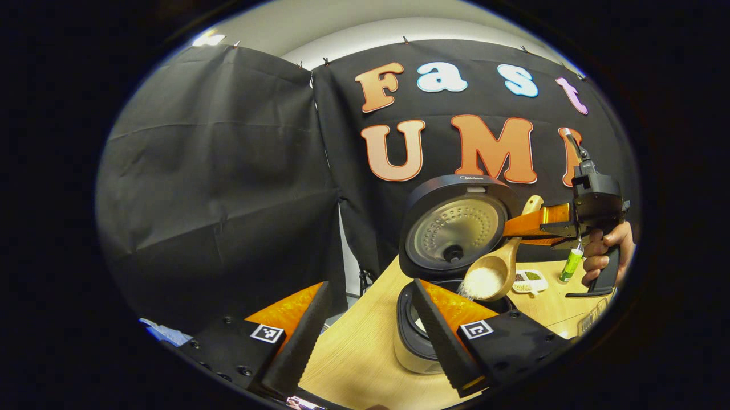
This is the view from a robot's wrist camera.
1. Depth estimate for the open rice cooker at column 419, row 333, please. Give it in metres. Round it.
0.21 m
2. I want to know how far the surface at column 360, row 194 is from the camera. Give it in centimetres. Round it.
103 cm
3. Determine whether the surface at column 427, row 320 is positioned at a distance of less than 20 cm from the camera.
Yes
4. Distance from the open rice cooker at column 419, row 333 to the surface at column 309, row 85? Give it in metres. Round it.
1.39 m
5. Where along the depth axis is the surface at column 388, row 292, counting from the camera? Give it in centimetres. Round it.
54 cm
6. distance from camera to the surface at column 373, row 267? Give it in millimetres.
1152 mm
